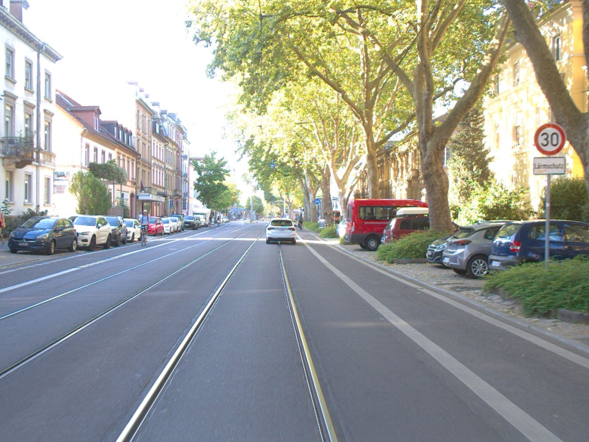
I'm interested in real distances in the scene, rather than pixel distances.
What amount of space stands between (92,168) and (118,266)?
35.8 metres

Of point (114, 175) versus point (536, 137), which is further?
point (114, 175)

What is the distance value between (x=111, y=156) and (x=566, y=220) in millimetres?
51993

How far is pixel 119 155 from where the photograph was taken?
6312 cm

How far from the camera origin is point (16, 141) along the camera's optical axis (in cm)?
3644

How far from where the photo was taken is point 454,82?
116ft

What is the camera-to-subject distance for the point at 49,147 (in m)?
42.0

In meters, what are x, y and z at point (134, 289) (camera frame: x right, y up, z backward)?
(-3.38, -1.38, -12.87)

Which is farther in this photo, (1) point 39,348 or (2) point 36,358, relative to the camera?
(1) point 39,348

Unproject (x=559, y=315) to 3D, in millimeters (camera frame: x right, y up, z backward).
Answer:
(4342, -1484, -10154)

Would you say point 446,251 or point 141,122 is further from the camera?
point 141,122

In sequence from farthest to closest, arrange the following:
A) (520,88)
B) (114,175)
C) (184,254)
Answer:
(114,175) > (520,88) > (184,254)

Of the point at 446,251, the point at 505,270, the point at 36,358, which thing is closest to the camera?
the point at 36,358

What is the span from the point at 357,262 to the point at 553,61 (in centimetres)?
1183

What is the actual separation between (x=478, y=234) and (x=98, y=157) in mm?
44739

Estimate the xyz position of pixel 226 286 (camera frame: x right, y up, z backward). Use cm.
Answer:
(-149, -137, -1346)

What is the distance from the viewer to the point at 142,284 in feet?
45.8

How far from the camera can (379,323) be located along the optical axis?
8.96m

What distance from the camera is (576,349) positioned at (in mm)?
8084

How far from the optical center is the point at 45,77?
134ft

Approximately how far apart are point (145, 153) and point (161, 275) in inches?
2550

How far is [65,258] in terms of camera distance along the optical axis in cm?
2366

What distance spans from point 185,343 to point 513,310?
21.0 ft
